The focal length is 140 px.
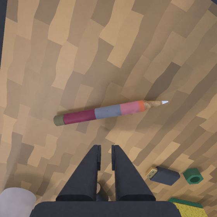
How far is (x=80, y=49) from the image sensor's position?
0.374 feet

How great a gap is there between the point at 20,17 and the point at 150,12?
94 millimetres

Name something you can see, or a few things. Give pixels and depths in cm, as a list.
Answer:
- pen (105, 112): 13.2 cm
- plug (163, 175): 18.2 cm
- nut (192, 174): 18.1 cm

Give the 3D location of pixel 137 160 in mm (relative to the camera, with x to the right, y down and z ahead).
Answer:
(36, 66, 181)

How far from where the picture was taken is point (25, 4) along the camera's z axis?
99 mm

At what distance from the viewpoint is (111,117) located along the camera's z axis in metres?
0.147

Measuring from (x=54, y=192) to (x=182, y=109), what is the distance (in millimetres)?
212

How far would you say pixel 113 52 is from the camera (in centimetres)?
11.6

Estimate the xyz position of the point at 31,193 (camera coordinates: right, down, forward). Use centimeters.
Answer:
(-11.5, 12.7, 21.3)

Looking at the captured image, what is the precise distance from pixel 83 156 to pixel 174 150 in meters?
0.112

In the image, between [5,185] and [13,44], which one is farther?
[5,185]

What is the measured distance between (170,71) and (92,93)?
2.81 inches

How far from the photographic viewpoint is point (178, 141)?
0.165m

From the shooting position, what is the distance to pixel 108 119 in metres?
0.148

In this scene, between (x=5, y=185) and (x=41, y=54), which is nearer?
(x=41, y=54)

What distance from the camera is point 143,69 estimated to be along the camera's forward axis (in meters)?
0.122

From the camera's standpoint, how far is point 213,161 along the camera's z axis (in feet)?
0.599
